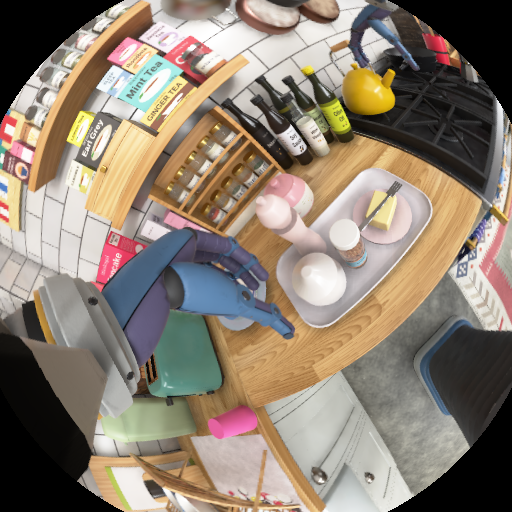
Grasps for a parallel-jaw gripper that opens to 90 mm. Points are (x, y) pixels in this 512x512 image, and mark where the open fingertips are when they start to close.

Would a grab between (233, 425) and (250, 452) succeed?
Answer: No

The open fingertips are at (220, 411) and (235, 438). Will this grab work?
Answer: Yes

